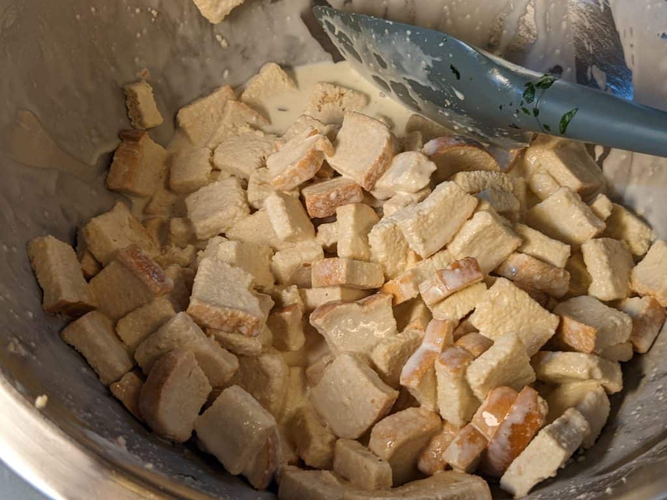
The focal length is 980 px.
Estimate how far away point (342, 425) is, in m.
0.332
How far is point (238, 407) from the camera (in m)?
0.317
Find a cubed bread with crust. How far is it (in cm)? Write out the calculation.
Position in the image: (174, 395)
Edges: (166, 438), (182, 350)
Size in pixels = √((182 − 166)² + (438 − 350)²) = 89 px
Real size ≈ 2.9 cm
Distance = focal length × real size ÷ size in pixels = 980 × 2.9 ÷ 89 = 31.9 cm
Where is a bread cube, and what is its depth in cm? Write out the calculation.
Position in the image: (187, 342)
Edges: (148, 336), (238, 364)
Size in pixels = √((238 − 148)² + (364 − 336)²) = 94 px
Real size ≈ 3.1 cm
Distance = focal length × real size ÷ size in pixels = 980 × 3.1 ÷ 94 = 32.3 cm
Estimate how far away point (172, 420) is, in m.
0.314
